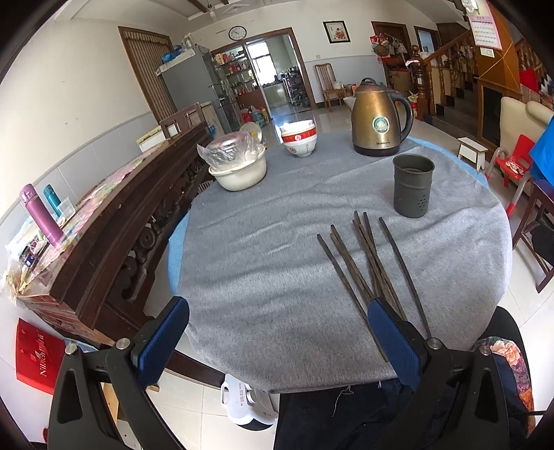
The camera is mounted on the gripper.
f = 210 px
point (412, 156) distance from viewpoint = 32.3 centimetres
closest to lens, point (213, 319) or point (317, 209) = point (213, 319)
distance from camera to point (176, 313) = 9.2 centimetres
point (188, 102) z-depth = 228.0 centimetres
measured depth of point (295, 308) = 28.7 centimetres
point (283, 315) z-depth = 28.4 centimetres
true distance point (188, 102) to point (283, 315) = 304.2 centimetres
